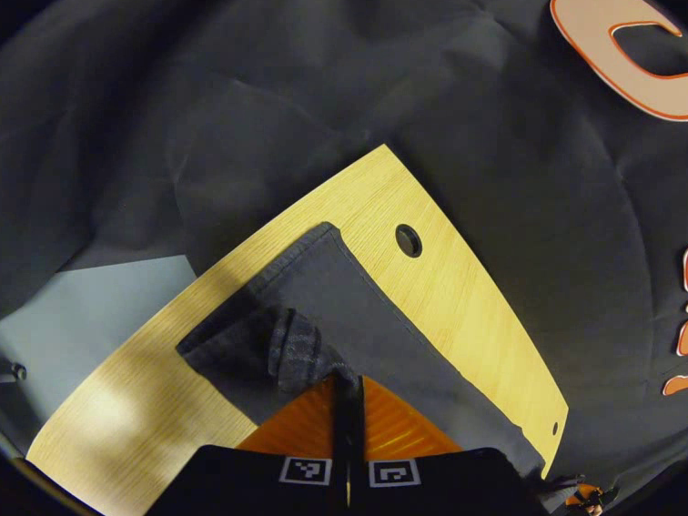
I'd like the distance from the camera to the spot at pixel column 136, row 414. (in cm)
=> 14.8 centimetres.
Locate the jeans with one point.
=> column 351, row 321
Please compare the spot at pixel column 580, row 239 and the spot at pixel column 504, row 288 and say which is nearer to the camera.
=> The spot at pixel column 580, row 239.
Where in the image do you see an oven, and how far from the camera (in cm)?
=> There isn't an oven in this view.
